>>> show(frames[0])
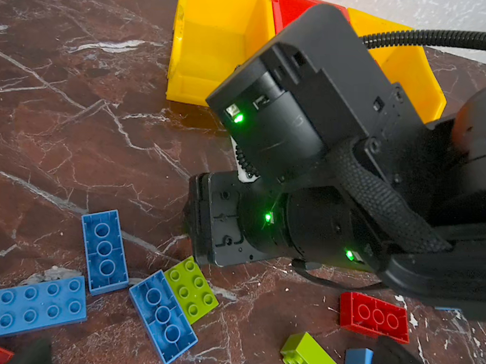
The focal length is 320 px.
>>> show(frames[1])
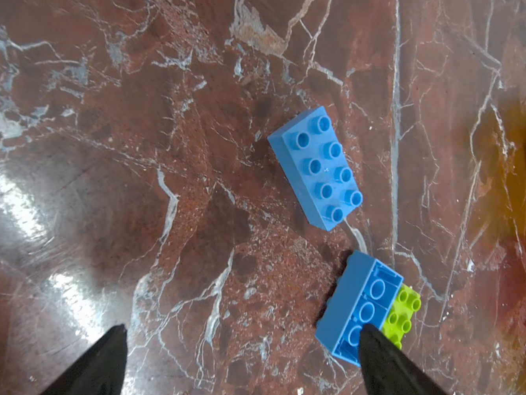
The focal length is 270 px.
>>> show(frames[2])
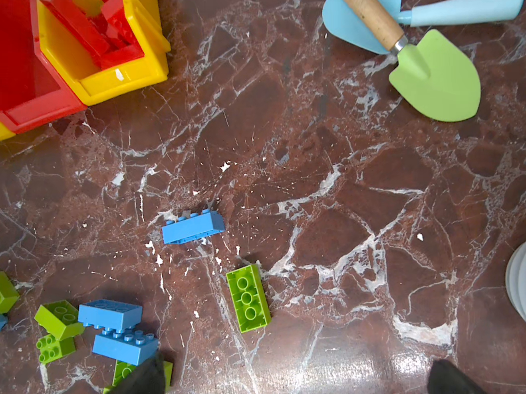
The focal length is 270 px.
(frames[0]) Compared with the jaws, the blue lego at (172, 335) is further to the left in the image.
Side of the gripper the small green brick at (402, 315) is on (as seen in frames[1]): right
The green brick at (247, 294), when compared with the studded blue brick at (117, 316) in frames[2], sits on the right.
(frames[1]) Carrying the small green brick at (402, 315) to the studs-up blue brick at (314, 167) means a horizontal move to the left in the frame.
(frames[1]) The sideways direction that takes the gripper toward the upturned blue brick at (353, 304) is right.
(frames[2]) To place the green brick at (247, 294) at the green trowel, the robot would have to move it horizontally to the right in the image.
